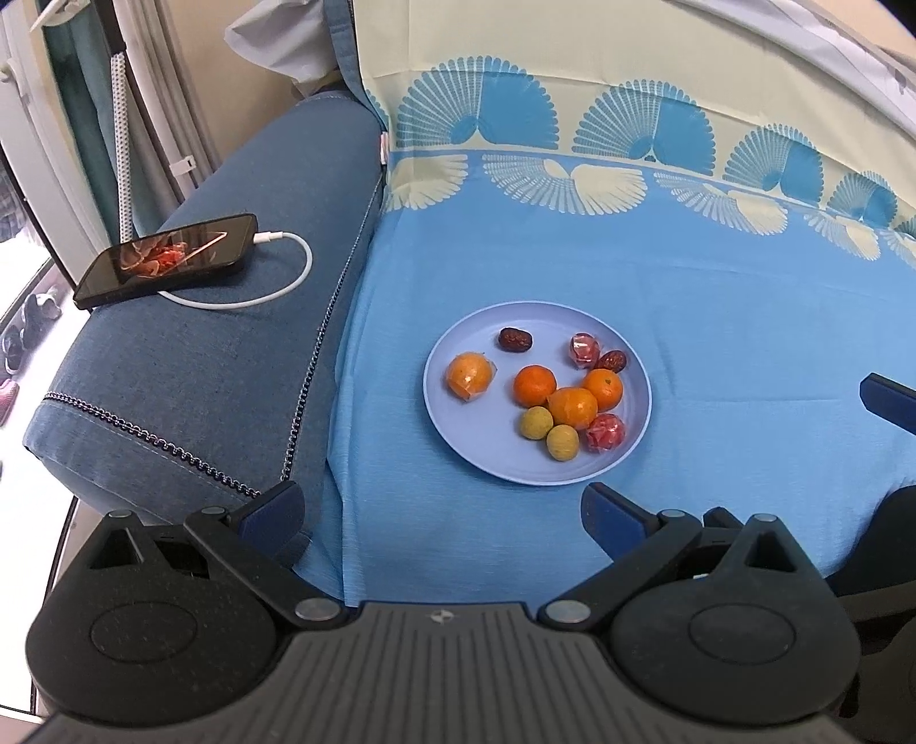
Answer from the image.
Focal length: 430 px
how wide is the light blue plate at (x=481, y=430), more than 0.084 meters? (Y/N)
Y.
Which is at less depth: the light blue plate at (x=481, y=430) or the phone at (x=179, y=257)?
The phone is closer to the camera.
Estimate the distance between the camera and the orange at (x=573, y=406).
It's 0.327 meters away.
